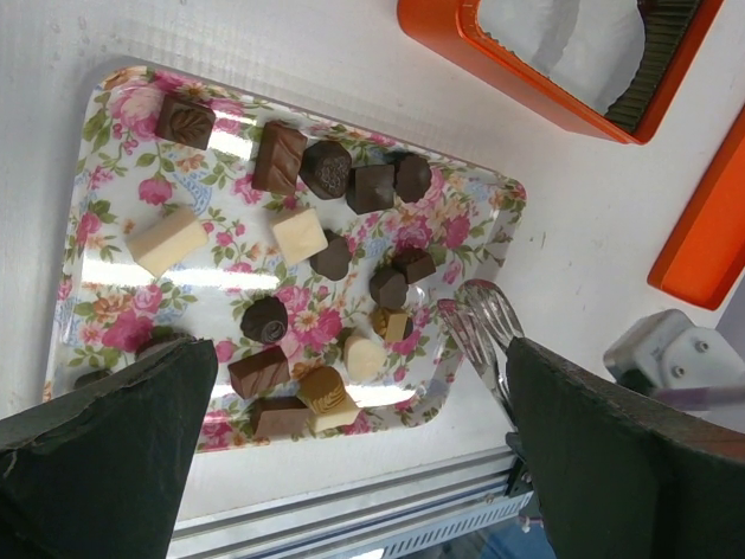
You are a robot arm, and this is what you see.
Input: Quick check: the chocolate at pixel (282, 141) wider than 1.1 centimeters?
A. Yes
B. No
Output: A
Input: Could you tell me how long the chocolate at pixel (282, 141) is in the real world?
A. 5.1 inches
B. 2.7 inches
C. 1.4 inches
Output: C
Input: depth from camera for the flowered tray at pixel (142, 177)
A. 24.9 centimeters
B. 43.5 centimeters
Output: A
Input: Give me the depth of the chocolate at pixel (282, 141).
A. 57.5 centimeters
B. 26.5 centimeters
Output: B
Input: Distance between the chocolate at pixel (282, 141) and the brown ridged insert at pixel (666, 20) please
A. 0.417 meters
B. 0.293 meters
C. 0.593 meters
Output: B
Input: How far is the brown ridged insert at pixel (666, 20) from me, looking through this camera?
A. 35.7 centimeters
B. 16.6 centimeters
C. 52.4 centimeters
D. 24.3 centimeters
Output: A
